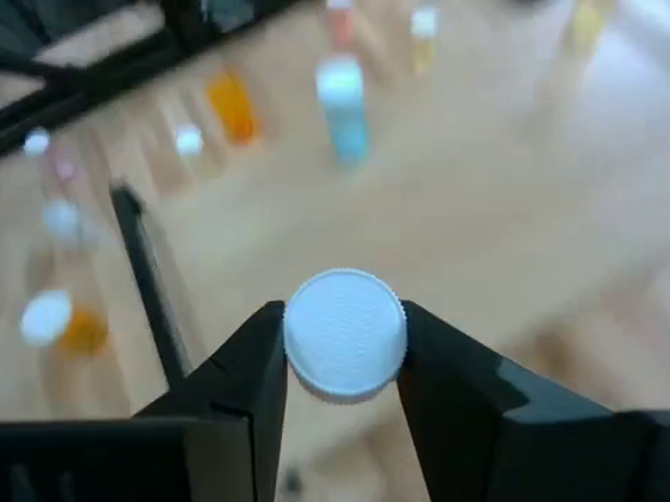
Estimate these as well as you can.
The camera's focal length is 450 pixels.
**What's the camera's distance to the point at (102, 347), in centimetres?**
43.5

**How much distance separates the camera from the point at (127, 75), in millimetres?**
584

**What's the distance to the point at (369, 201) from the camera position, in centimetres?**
29.0

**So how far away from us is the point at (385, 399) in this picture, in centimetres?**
23.8

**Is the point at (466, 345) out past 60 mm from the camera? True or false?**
true

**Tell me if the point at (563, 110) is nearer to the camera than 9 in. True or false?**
false

